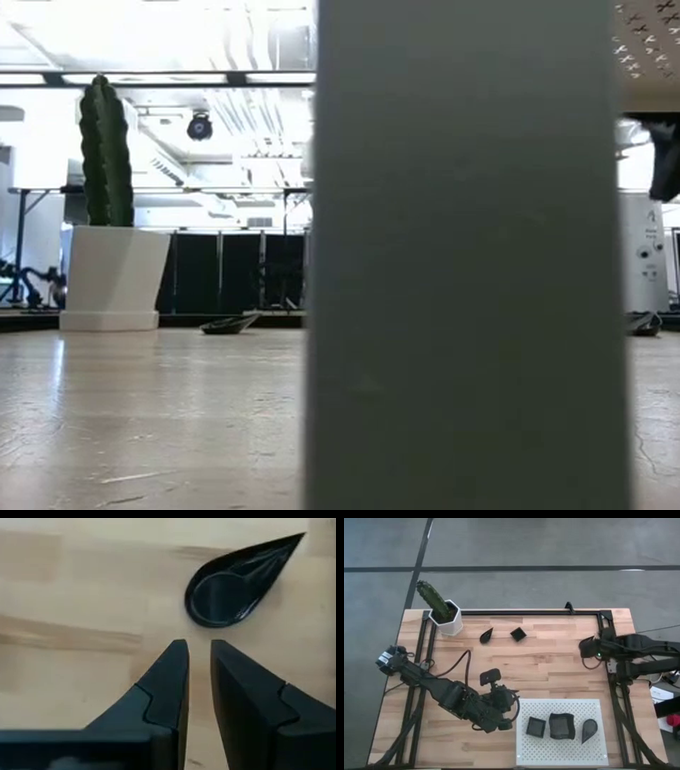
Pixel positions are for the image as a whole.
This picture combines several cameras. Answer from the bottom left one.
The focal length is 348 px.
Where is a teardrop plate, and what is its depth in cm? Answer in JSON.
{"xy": [240, 587], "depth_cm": 24.9}
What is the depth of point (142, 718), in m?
0.060
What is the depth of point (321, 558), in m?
0.261
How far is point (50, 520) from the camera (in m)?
0.295
